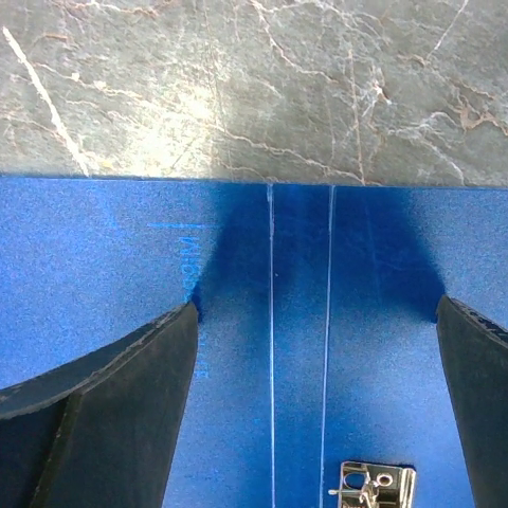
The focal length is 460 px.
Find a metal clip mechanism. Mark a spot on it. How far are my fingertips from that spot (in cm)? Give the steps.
Where the fingertips would meet: pixel (316, 312), depth ~ 14.9 cm
Metal clip mechanism: pixel (376, 486), depth ~ 16.7 cm
Forward = object depth - fingertip depth = 16.7 - 14.9 = 1.8 cm
Right of the fingertips ~ 2.2 cm
Down from the fingertips ~ 6.6 cm
Distance = sqrt(forward**2 + right**2 + down**2) = sqrt(1.8**2 + 2.2**2 + 6.6**2) = 7.2 cm
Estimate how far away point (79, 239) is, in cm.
13.9
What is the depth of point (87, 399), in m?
0.078
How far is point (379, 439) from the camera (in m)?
0.162
